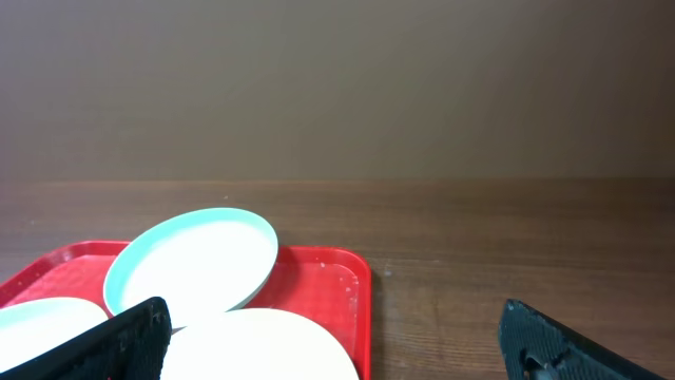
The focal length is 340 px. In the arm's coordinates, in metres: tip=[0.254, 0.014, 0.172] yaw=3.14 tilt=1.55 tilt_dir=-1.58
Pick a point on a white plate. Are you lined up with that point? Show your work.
White plate: pixel (264, 348)
Going straight down, the gripper lands: below the image
Gap right in the image ~ -0.067 m
Gap up in the image ~ 0.134 m
Image right, in the arm's axes = (cos(yaw), sin(yaw)) = (cos(3.14), sin(3.14)) = (-1.000, 0.002)
Image up, in the arm's axes = (-sin(yaw), cos(yaw)) = (-0.002, -1.000)
Move = gap right * image right + gap up * image up = -0.067 * (-1.000, 0.002) + 0.134 * (-0.002, -1.000) = (0.067, -0.134) m
Goal = tip + move = (0.254, 0.014) + (0.067, -0.134) = (0.321, -0.120) m
Distance to move = sqrt(0.067**2 + (-0.134)**2) = 0.150 m
Lined up (within 0.02 m)? 0.150 >= 0.02, so no
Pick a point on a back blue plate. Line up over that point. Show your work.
Back blue plate: pixel (195, 263)
Going straight down, the gripper lands: below the image
Gap right in the image ~ -0.172 m
Gap up in the image ~ 0.257 m
Image right, in the arm's axes = (cos(yaw), sin(yaw)) = (cos(3.14), sin(3.14)) = (-1.000, 0.002)
Image up, in the arm's axes = (-sin(yaw), cos(yaw)) = (-0.002, -1.000)
Move = gap right * image right + gap up * image up = -0.172 * (-1.000, 0.002) + 0.257 * (-0.002, -1.000) = (0.171, -0.257) m
Goal = tip + move = (0.254, 0.014) + (0.171, -0.257) = (0.425, -0.243) m
Distance to move = sqrt(0.171**2 + (-0.257)**2) = 0.309 m
Lined up to begin with (within 0.02 m)? 0.309 >= 0.02, so no
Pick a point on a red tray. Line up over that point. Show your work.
Red tray: pixel (329, 288)
Going straight down, the gripper lands: below the image
Gap right in the image ~ -0.012 m
Gap up in the image ~ 0.215 m
Image right, in the arm's axes = (cos(yaw), sin(yaw)) = (cos(3.14), sin(3.14)) = (-1.000, 0.002)
Image up, in the arm's axes = (-sin(yaw), cos(yaw)) = (-0.002, -1.000)
Move = gap right * image right + gap up * image up = -0.012 * (-1.000, 0.002) + 0.215 * (-0.002, -1.000) = (0.012, -0.215) m
Goal = tip + move = (0.254, 0.014) + (0.012, -0.215) = (0.266, -0.201) m
Distance to move = sqrt(0.012**2 + (-0.215)**2) = 0.215 m
Lined up to begin with (within 0.02 m)? 0.215 >= 0.02, so no
